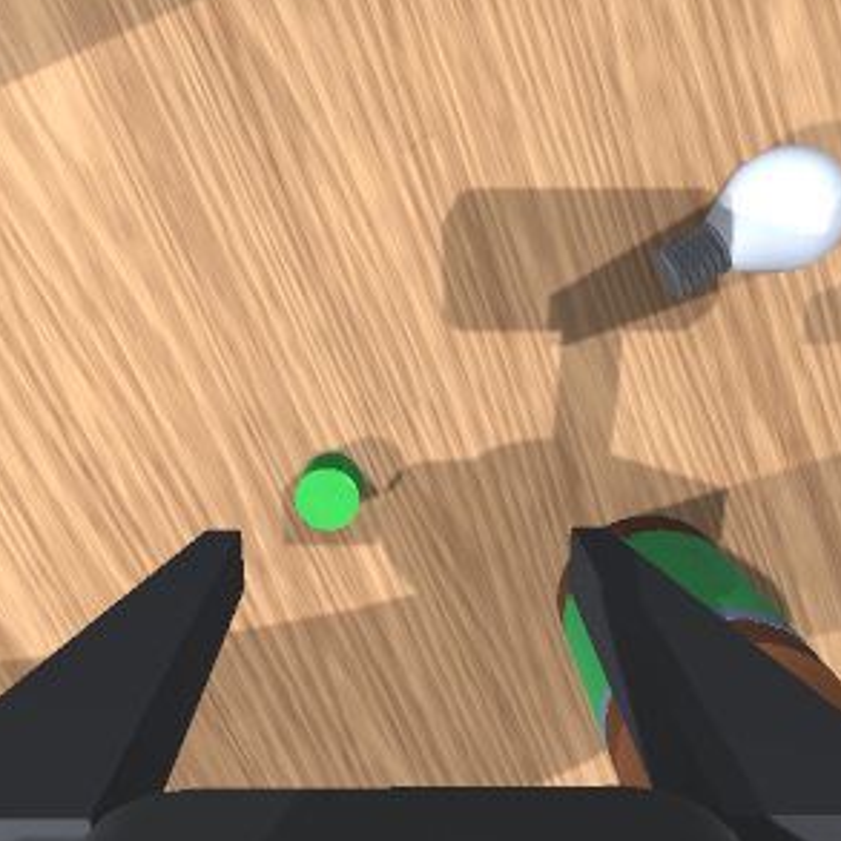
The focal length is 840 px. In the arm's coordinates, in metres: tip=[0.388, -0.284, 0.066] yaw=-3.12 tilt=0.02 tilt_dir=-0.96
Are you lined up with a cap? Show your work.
Cap: pixel (328, 492)
Going straight down, the gripper lands at: (408, 430)
Gap right in the image ≈ -0.026 m
Gap up in the image ≈ -0.016 m
Image right, in the arm's axes = (cos(yaw), sin(yaw)) = (cos(-3.12), sin(-3.12)) = (-1.000, -0.022)
Image up, in the arm's axes = (-sin(yaw), cos(yaw)) = (0.022, -1.000)
Move = gap right × image right + gap up × image up = -0.026 × (-1.000, -0.022) + (-0.016) × (0.022, -1.000) = (0.026, 0.017) m
Goal = tip + move = (0.388, -0.284) + (0.026, 0.017) = (0.414, -0.267) m
Length of the move = √(0.026² + 0.017²) = 0.031 m
Lined up (within 0.02 m)? 0.031 ≥ 0.02, so no
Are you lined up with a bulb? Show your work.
Bulb: pixel (764, 219)
Going straight down, the gripper lands at: (408, 430)
Gap right in the image ≈ 0.102 m
Gap up in the image ≈ 0.070 m
Image right, in the arm's axes = (cos(yaw), sin(yaw)) = (cos(-3.12), sin(-3.12)) = (-1.000, -0.022)
Image up, in the arm's axes = (-sin(yaw), cos(yaw)) = (0.022, -1.000)
Move = gap right × image right + gap up × image up = 0.102 × (-1.000, -0.022) + 0.070 × (0.022, -1.000) = (-0.100, -0.072) m
Goal = tip + move = (0.388, -0.284) + (-0.100, -0.072) = (0.288, -0.356) m
Length of the move = √((-0.100)² + (-0.072)²) = 0.123 m
Lined up (within 0.02 m)? 0.123 ≥ 0.02, so no
